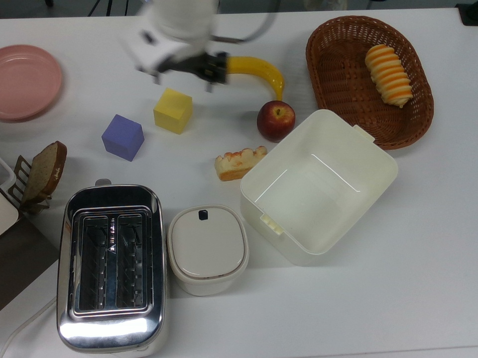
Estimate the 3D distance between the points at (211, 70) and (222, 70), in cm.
4.6
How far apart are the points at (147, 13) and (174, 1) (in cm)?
9.6
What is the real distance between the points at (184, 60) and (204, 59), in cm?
4.1
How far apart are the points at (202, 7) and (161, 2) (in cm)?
5.0
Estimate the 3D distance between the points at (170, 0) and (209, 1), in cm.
4.6
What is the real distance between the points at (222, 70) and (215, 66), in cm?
1.5
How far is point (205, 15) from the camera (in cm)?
54.3
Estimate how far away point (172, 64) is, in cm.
66.6
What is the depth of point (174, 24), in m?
0.556
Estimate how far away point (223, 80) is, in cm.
74.0
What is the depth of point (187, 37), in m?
0.575
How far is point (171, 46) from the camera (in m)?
0.583
